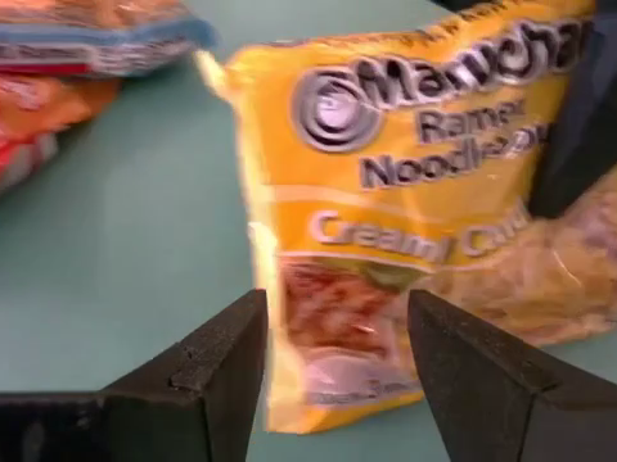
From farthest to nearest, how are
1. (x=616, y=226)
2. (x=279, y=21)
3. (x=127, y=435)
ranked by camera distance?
(x=279, y=21), (x=616, y=226), (x=127, y=435)

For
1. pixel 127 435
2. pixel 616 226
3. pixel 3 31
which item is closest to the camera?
pixel 127 435

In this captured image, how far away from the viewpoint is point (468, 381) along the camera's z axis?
0.244 feet

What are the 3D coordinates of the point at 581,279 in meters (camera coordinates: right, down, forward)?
(0.082, 0.015, 0.125)

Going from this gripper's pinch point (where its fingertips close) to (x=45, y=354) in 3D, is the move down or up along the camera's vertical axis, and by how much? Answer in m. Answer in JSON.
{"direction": "down", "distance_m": 0.023}

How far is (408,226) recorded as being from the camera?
4.35 inches

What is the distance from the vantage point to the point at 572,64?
0.366ft

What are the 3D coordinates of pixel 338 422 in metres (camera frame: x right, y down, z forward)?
(0.009, 0.058, 0.124)

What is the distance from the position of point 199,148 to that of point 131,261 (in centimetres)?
6.2

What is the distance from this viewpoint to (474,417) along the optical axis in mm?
73

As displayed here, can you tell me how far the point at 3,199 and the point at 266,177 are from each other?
143 mm

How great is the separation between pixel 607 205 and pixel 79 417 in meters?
0.148

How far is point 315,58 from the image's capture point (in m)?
0.099

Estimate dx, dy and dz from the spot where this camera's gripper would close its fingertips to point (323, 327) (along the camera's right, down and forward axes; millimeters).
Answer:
(-4, 6, 4)

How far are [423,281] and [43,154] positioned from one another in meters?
0.167

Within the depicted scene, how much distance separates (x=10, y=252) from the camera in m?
0.164

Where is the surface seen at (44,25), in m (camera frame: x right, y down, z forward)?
(-0.113, -0.088, 0.175)

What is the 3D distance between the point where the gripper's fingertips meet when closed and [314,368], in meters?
0.020

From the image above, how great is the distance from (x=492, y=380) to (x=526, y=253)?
68 mm

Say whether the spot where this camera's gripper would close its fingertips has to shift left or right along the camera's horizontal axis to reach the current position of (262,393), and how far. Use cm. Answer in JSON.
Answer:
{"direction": "left", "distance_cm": 2.3}

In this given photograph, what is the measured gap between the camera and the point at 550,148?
0.116 meters

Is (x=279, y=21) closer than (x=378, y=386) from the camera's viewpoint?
No

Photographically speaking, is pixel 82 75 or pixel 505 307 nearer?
pixel 505 307

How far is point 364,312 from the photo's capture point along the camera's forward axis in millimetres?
115

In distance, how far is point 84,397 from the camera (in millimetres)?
36

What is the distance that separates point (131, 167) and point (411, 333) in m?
0.145
